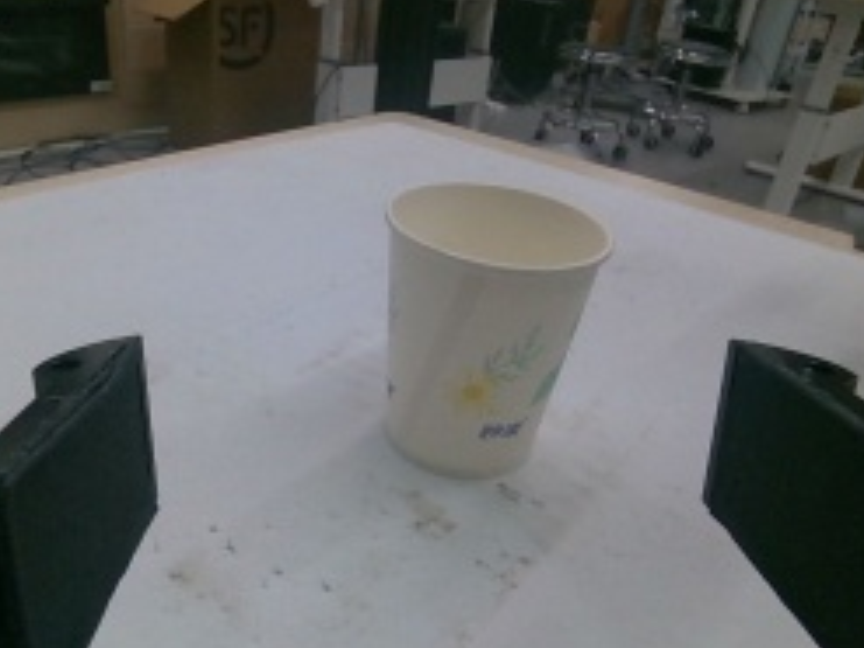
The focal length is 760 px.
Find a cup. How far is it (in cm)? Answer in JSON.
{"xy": [501, 239], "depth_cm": 25.9}
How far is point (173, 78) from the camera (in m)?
2.641
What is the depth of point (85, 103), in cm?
270.8
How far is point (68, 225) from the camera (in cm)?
40.4
